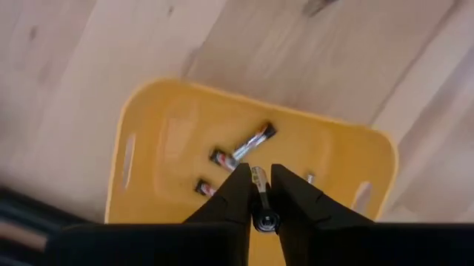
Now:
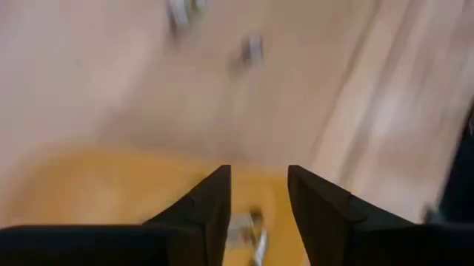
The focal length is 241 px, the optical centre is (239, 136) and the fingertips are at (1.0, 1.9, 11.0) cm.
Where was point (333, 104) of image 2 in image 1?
[417, 57]
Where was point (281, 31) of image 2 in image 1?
out of view
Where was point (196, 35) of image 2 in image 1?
out of view
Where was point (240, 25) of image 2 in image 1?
out of view
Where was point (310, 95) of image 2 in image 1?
[391, 45]
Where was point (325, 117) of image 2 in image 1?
[404, 72]
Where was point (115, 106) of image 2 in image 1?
[198, 47]
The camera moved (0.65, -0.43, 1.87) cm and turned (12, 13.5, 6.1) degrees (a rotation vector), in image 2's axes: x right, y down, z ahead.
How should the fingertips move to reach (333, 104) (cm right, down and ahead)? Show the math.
In image 1: (417, 57)
Lens distortion: small
Corrected for the turn = (417, 57) rotated by (-12, -13.5, -6.1) degrees = (330, 104)
Disparity in x = 330 - 333 = -3 px, too small to triangulate
Depth ~ 27.1 cm
Right of the camera = (x - centre x) * depth / focal length = (333 - 239) * 27.1 / 241 = 10.6 cm
Down from the camera = (y - centre y) * depth / focal length = (104 - 136) * 27.1 / 241 = -3.6 cm
From the fingertips = (right, down, depth) - fingertips = (10.6, -3.6, 27.1) - (1.0, 1.9, 11.0) = (9.6, -5.5, 16.1) cm
Between the fingers? no
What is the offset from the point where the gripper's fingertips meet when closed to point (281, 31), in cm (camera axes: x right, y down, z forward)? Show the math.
In image 1: out of view, so can't triangulate
Depth ~ 24.7 cm
Right of the camera ~ 4.4 cm
Down from the camera ~ -10.9 cm
From the fingertips = (right, down, depth) - fingertips = (4.4, -10.9, 24.7) - (1.0, 1.9, 11.0) = (3.4, -12.8, 13.7) cm
Between the fingers? no
